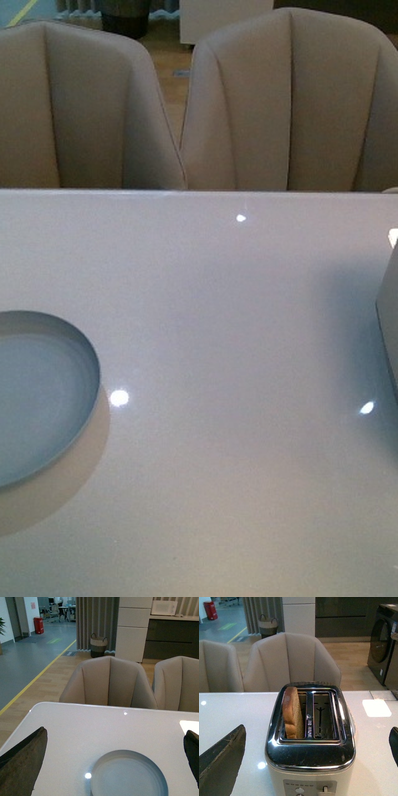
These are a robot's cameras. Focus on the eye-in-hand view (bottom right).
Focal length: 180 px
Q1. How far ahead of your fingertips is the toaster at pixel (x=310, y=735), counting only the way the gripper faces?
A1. 151 mm.

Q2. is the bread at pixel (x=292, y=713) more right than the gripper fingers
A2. Nope.

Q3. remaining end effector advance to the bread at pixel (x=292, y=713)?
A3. 177 mm.

